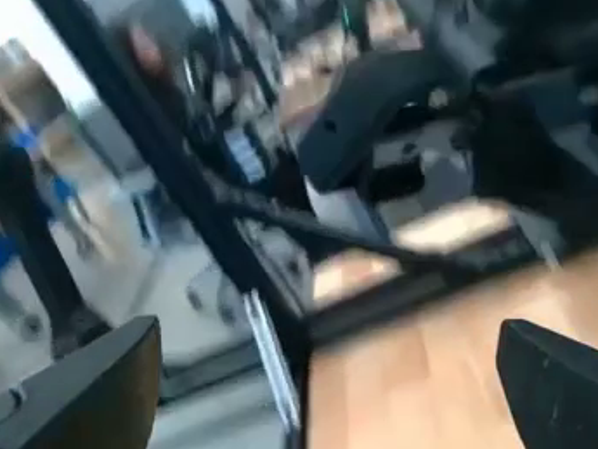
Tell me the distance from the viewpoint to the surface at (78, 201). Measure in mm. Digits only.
4694
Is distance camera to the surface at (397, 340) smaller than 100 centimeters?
yep
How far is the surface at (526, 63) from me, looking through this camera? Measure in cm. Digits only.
22.3
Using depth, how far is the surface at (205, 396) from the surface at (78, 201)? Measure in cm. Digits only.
434.5
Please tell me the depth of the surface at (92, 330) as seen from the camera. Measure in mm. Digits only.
714
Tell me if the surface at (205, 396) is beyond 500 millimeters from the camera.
yep
